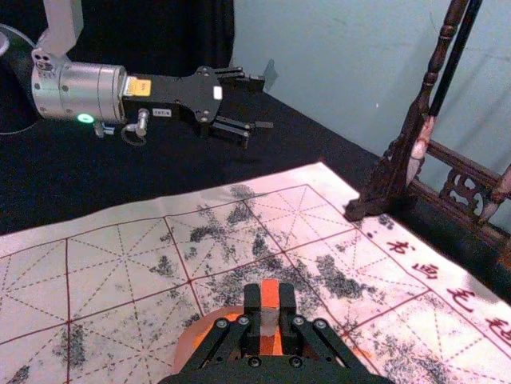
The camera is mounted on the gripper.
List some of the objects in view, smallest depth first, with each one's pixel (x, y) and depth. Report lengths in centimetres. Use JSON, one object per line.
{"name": "calligraphy brush", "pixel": [502, 190], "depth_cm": 24.3}
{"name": "white calligraphy mat", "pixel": [108, 295], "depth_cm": 26.7}
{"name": "calligraphy brush", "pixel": [420, 147], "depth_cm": 30.5}

